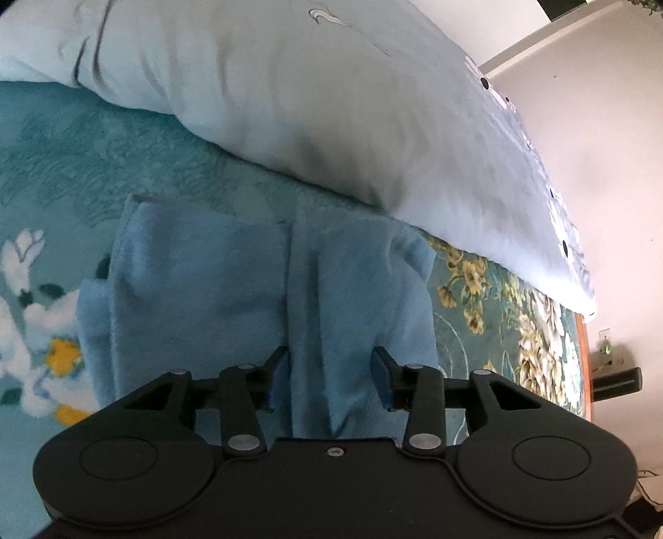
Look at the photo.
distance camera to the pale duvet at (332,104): 20.3 cm.
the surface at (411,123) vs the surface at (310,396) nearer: The surface at (310,396).
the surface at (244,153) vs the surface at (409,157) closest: The surface at (244,153).
